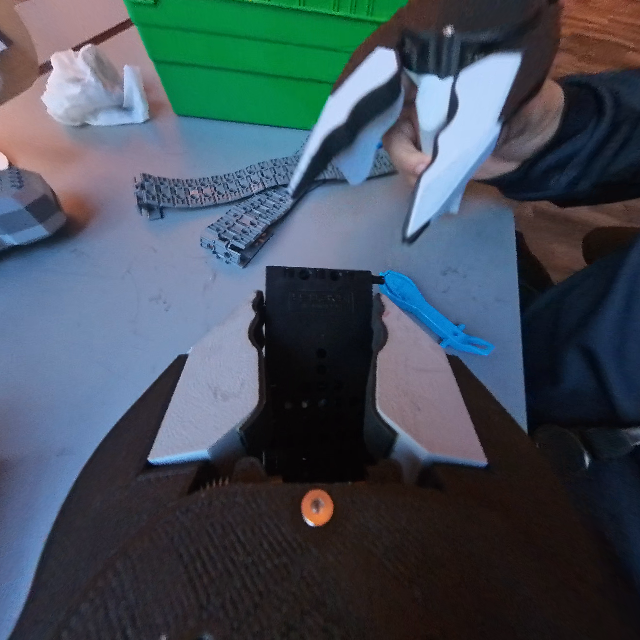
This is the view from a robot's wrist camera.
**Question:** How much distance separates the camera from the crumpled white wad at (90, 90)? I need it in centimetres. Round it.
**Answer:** 27cm

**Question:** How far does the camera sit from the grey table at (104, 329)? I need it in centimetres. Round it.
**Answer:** 19cm

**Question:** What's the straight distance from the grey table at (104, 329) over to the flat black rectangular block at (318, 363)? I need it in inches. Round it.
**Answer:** 6in

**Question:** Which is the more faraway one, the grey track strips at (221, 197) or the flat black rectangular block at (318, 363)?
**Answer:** the grey track strips

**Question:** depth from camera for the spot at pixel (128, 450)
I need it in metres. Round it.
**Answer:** 0.06m

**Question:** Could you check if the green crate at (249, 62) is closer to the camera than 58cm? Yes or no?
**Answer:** yes

